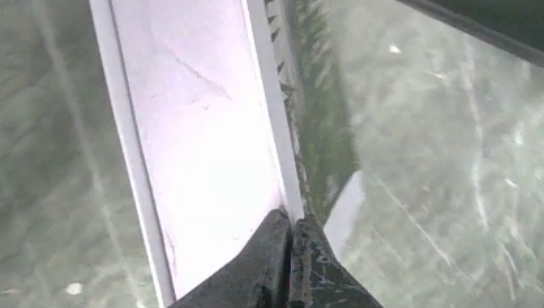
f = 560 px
<question>which of the spot at pixel (376, 167) and the spot at pixel (41, 97) does the camera see from farther away
Tell me briefly.</question>
<answer>Looks like the spot at pixel (376, 167).</answer>
<question>At what distance from the camera does the spot at pixel (45, 205) appear? (in cm) Tell me briefly.</question>
<answer>That's 29.4 cm.</answer>
<question>Could you estimate how far the spot at pixel (174, 154) is from the camera? (in cm) Tell me briefly.</question>
<answer>Estimated at 15.8 cm.</answer>
<question>I want to know how far the spot at pixel (222, 201) is from the camera. (in cm) Tell me briefly.</question>
<answer>Estimated at 15.6 cm.</answer>
<question>Given the spot at pixel (89, 240) and the spot at pixel (268, 171), return the one farther from the camera. Tell me briefly.</question>
<answer>The spot at pixel (89, 240) is deeper.</answer>
